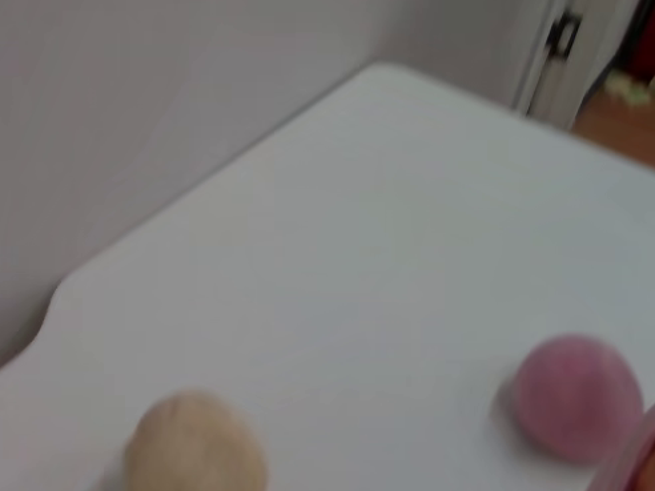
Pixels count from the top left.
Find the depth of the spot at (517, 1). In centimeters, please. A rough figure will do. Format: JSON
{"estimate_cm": 107}

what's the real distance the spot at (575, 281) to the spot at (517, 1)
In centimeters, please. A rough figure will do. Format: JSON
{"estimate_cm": 66}

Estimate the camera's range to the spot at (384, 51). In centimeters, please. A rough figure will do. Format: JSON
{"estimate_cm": 73}

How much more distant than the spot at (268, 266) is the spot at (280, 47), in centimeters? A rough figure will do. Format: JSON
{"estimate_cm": 7}

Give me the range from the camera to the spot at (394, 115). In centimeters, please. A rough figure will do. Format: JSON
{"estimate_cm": 65}

